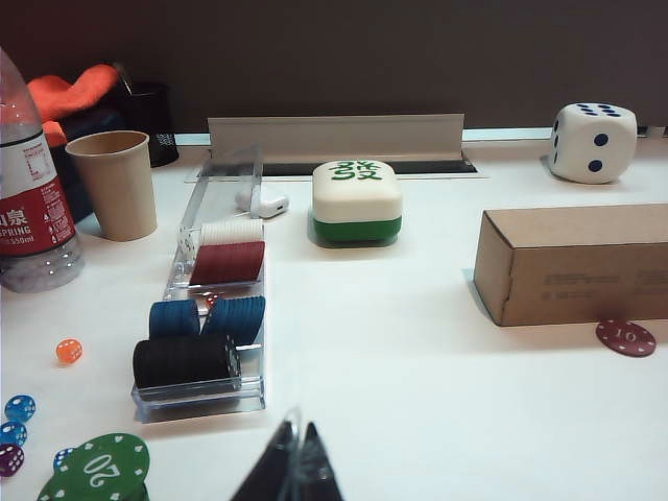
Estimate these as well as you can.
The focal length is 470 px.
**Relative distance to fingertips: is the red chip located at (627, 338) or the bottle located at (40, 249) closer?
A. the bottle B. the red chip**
B

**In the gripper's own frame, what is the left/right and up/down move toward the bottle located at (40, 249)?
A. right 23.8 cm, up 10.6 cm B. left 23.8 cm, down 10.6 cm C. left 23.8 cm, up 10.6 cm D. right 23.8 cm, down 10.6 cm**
B

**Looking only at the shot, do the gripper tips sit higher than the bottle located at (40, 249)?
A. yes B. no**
B

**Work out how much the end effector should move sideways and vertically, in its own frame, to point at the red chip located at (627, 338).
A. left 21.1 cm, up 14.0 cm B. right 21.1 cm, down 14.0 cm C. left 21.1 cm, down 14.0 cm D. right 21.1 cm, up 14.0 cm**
B

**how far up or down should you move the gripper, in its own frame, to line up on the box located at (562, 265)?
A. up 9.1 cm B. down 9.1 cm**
B

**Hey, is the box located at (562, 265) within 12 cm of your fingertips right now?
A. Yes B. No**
B

